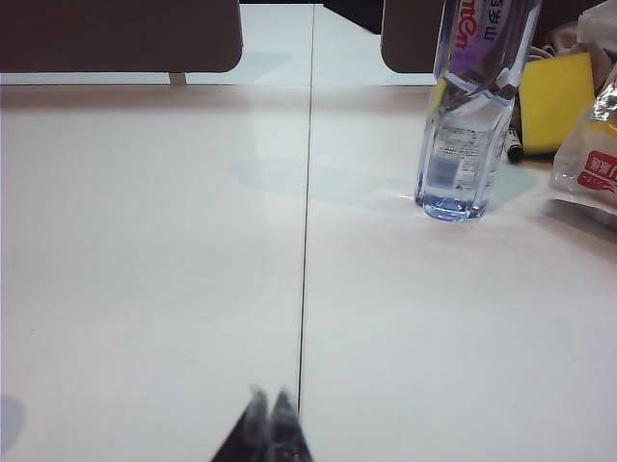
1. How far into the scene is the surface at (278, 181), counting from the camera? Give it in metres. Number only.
0.428
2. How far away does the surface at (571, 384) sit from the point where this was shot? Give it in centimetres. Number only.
24.2
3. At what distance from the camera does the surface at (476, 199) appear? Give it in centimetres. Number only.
36.3
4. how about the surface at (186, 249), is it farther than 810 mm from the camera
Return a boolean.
false
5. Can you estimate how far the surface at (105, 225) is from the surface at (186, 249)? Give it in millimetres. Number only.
82
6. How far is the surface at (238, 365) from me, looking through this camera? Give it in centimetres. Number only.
25.3
